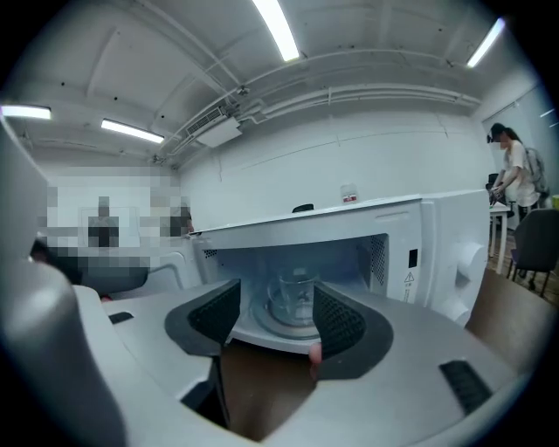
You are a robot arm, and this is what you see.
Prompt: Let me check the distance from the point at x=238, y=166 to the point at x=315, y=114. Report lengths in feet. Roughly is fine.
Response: Roughly 6 ft in a straight line.

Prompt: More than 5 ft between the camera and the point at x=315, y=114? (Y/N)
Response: Y.

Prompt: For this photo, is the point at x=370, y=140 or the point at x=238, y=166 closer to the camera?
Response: It looks like the point at x=370, y=140 is nearer.

